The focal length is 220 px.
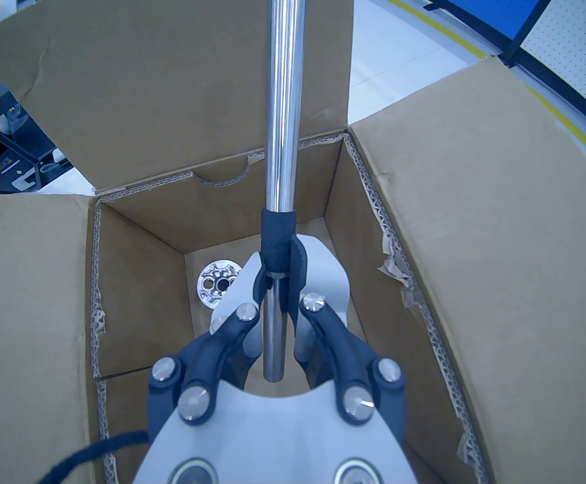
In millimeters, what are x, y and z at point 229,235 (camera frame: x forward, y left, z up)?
(307, 81, 11)

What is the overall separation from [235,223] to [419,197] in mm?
211

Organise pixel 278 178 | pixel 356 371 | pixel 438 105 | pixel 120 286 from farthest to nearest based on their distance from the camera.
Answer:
pixel 120 286
pixel 438 105
pixel 278 178
pixel 356 371

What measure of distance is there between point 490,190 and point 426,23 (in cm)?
230.0

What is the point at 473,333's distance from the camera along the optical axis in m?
0.13

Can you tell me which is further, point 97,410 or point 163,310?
point 163,310

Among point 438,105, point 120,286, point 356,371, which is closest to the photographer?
point 356,371

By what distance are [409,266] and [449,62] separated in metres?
1.98

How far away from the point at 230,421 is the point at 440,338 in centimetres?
13.9

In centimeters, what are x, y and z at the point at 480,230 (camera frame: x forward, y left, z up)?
(12.9, -11.9, 0.9)

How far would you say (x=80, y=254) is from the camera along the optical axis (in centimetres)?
17.8

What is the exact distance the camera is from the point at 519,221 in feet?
0.40

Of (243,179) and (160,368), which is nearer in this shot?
(160,368)

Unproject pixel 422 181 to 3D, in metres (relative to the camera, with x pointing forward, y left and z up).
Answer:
(0.144, -0.091, 0.043)

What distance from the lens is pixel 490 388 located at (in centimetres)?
12.2

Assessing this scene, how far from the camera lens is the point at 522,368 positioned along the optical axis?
11.6 centimetres

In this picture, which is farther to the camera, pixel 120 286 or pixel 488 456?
pixel 120 286

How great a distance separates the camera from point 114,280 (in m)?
0.19

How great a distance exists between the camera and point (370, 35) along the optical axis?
1.44m

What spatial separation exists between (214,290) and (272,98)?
24.6 centimetres

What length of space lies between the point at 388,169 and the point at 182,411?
169 millimetres

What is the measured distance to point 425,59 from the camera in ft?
4.39

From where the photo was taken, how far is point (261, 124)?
0.599 ft
